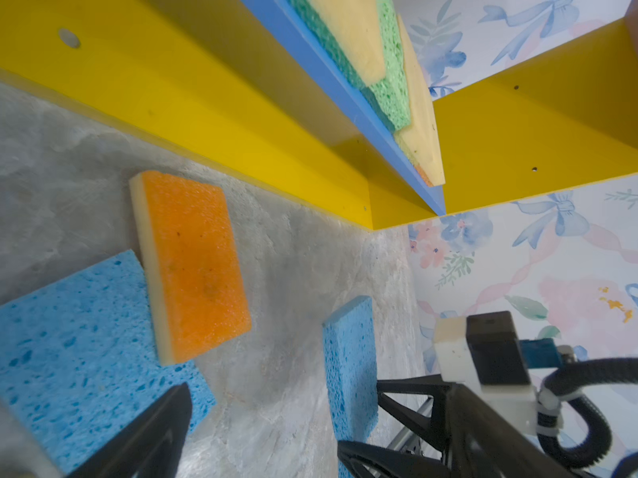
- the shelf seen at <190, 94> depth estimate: 229 millimeters
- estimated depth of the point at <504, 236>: 728 millimeters
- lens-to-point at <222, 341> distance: 192 millimeters
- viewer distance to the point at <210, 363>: 215 millimeters
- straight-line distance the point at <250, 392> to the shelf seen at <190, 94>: 250 millimeters
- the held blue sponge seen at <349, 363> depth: 205 millimeters
